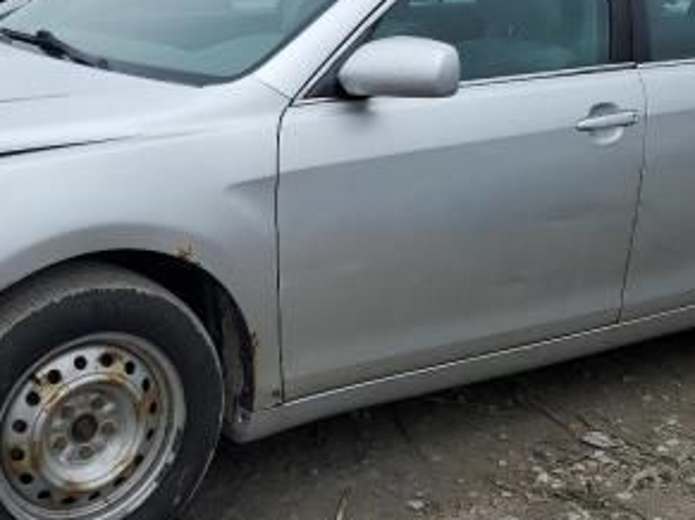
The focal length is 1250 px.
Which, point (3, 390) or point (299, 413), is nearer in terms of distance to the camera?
point (3, 390)

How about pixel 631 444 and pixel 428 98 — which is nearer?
pixel 428 98

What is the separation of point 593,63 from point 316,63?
3.32 feet

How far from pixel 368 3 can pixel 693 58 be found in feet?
4.12

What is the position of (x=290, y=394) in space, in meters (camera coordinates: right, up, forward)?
(-0.15, -0.34, 3.18)

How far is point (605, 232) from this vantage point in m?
3.68

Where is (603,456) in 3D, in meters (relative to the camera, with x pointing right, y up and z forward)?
(0.76, -0.59, 3.82)

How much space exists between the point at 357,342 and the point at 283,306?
10.8 inches

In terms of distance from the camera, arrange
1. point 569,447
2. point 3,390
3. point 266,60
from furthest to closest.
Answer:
point 569,447, point 266,60, point 3,390

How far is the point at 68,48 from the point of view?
3.39m

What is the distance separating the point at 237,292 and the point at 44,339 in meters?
0.50

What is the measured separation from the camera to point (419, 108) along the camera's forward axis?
3.26 m

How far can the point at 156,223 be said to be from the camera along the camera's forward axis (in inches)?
110

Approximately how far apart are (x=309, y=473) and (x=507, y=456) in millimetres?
610

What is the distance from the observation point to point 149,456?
117 inches

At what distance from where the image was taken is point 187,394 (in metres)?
2.95

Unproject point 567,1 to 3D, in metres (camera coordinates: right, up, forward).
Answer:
(0.65, 0.77, 3.73)

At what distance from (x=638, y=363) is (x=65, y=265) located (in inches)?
98.1

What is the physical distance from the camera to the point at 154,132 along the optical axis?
285 centimetres

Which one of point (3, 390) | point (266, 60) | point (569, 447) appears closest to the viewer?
point (3, 390)

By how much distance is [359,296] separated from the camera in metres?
3.18

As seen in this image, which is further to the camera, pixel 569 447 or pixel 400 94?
pixel 569 447

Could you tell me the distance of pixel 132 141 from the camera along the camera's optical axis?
2.81 meters
